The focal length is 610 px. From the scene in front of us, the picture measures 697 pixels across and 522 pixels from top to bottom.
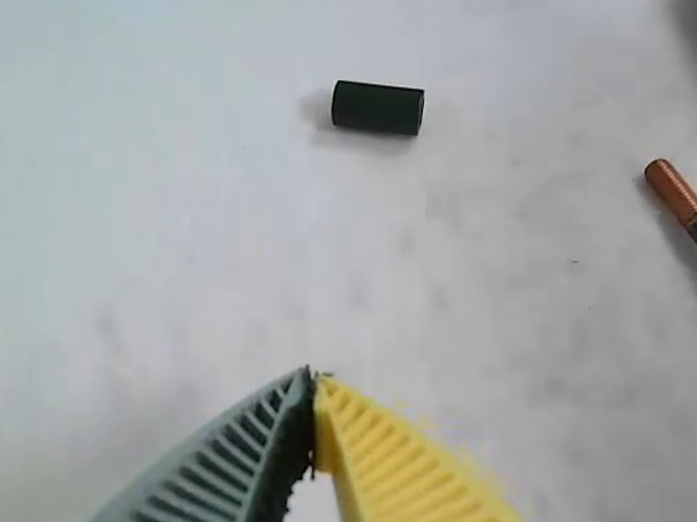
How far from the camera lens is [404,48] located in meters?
0.248

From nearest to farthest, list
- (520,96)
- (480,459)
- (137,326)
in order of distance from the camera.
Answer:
(480,459) → (137,326) → (520,96)

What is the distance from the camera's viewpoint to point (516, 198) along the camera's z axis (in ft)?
0.692

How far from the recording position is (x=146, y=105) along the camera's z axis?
0.243 metres

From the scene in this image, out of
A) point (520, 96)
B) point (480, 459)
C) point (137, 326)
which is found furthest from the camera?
point (520, 96)

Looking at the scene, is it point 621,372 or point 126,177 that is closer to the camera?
point 621,372

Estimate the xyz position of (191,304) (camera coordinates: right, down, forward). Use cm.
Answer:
(-5.1, 1.4, 20.0)

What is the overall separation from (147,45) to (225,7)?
0.037 metres

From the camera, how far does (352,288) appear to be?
0.652ft

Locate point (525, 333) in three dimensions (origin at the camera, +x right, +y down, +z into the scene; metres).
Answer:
(0.054, 0.022, 0.188)

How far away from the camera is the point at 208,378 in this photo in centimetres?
18.7

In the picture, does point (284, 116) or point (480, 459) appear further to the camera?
point (284, 116)

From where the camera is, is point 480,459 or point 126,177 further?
point 126,177

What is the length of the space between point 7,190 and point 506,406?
190 millimetres

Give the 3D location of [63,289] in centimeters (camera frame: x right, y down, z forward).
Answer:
(-9.4, 0.9, 20.5)

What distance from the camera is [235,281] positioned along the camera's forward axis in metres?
0.203

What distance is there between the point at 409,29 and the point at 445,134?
5.6 centimetres

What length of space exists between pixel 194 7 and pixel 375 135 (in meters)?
0.107

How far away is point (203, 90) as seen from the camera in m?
0.244

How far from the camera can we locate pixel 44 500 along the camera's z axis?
0.171 metres

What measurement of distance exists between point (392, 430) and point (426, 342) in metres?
0.086

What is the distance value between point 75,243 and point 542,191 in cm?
16.2

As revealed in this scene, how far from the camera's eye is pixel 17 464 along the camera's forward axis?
177 mm
